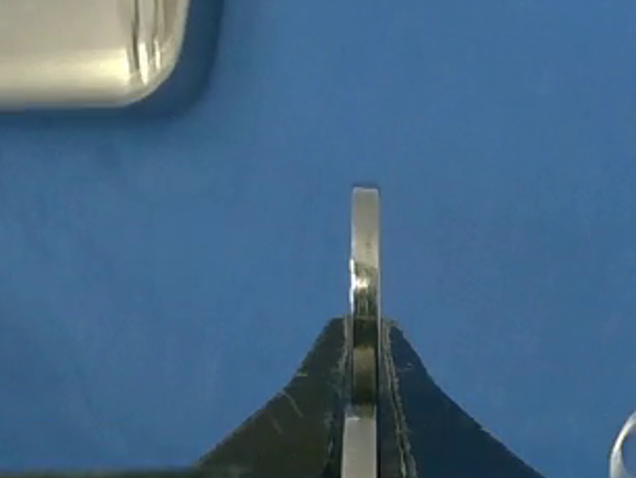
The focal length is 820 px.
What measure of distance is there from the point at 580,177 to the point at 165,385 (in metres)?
0.198

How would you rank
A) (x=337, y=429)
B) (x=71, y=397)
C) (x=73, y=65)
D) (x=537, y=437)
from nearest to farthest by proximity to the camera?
(x=337, y=429) < (x=537, y=437) < (x=71, y=397) < (x=73, y=65)

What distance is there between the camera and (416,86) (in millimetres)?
369

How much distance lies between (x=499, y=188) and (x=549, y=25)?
0.079 metres

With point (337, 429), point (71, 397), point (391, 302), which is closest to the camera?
point (337, 429)

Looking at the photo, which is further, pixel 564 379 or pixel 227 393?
pixel 227 393

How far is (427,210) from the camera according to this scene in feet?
1.149

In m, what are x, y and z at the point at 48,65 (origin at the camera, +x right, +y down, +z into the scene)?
(-0.140, -0.091, 0.437)

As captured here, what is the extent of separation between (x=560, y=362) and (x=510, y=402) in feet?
0.082

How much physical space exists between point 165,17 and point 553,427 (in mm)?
276

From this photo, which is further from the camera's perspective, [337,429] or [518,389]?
[518,389]

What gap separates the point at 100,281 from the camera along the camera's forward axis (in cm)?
38.6

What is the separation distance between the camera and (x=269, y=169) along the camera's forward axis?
37.9 centimetres

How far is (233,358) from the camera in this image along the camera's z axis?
1.164ft

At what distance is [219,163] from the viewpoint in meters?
0.388

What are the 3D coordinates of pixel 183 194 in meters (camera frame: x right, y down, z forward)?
(-0.062, -0.021, 0.389)

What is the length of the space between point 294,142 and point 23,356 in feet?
0.522

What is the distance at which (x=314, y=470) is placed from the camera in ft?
0.263

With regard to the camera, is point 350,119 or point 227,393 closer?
point 227,393

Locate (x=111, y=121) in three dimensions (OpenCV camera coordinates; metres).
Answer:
(-0.102, -0.058, 0.412)

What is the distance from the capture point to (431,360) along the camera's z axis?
330 millimetres

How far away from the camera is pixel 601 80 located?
343 mm

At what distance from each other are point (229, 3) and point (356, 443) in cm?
35.7
